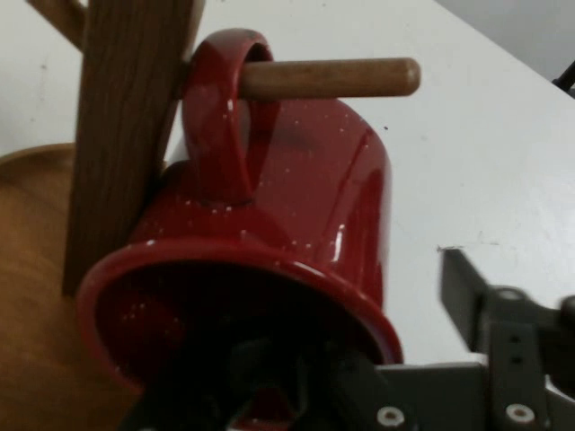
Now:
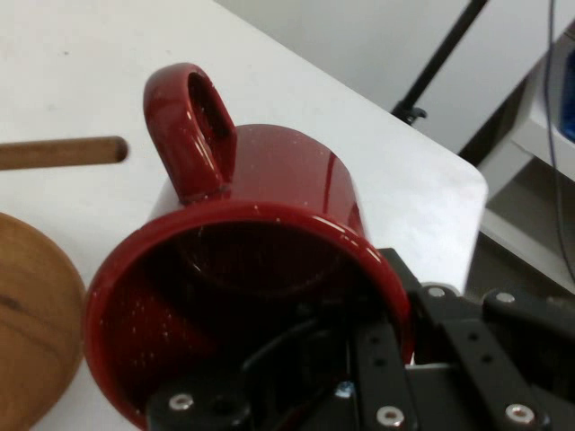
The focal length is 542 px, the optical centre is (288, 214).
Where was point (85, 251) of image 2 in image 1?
hidden
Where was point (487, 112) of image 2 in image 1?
out of view
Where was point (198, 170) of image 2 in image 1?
moved
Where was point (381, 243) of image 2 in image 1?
[563, 238]
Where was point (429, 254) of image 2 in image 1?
out of view
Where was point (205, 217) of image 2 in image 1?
moved
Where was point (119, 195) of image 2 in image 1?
hidden
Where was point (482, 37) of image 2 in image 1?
out of view
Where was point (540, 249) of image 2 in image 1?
out of view
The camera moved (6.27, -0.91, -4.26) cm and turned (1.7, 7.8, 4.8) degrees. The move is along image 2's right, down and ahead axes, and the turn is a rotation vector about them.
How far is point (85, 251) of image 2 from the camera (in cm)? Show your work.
Match in image 1: hidden, so can't triangulate
Depth ≈ 34.2 cm
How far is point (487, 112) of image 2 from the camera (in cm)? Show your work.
Match in image 1: out of view, so can't triangulate
Depth ≈ 87.0 cm
